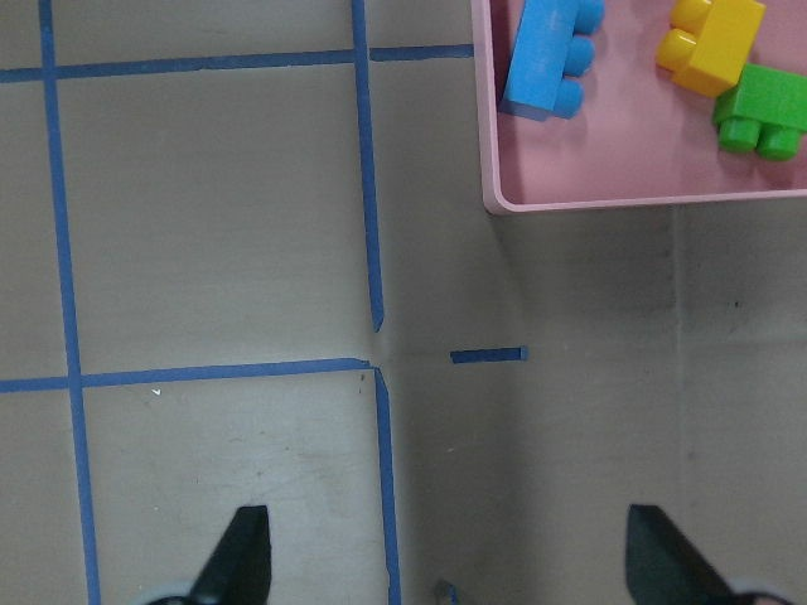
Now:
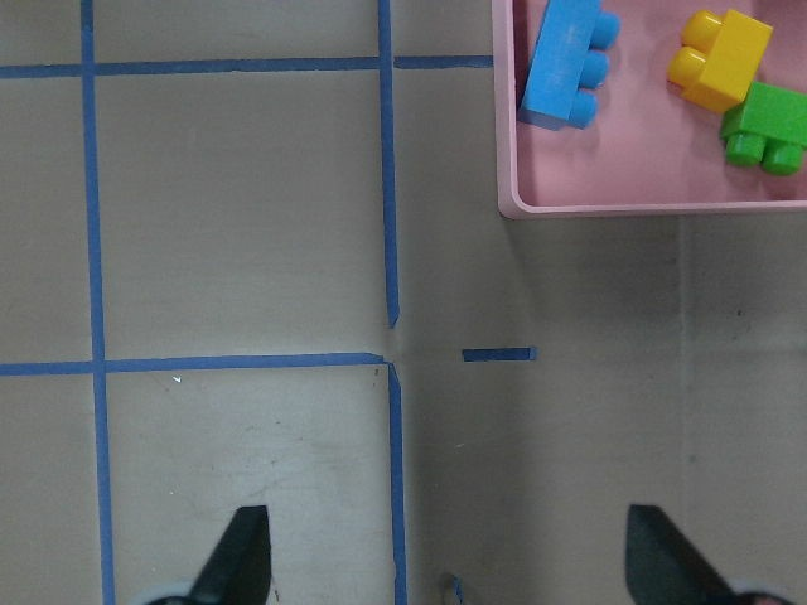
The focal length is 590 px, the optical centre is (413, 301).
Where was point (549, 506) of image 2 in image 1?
[545, 509]
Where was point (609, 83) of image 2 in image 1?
[595, 70]
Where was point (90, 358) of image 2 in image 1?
[65, 373]
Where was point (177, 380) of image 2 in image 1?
[156, 392]
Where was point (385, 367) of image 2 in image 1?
[371, 372]
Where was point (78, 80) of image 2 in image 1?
[40, 84]
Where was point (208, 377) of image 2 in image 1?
[189, 389]
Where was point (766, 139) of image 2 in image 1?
[760, 123]
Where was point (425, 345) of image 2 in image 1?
[412, 349]
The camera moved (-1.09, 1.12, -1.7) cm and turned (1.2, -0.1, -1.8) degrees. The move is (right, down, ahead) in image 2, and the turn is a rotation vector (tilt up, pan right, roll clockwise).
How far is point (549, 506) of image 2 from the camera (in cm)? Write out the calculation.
Match in image 1: (545, 509)
Lens distortion: small
With the camera's turn undone = (545, 509) rotated by (-1.2, 0.1, 1.8) degrees = (540, 527)
Parallax in y = 527 - 506 = 21 px
Pixels from centre = 527 - 301 = 226 px
Depth = (focal length * move down - pixels from centre * move ahead) / parallax = (590 * 1.12 - 226 * (-1.7)) / 21 = (660.8 - (-384.2)) / 21 = 1045 / 21 = 49.8 cm
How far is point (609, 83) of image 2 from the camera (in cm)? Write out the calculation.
Match in image 1: (595, 70)
Lens distortion: small
With the camera's turn undone = (595, 70) rotated by (-1.2, 0.1, 1.8) degrees = (602, 90)
Parallax in x = 602 - 609 = -7 px, too small to triangulate
Depth by eye ≈ 46.8 cm
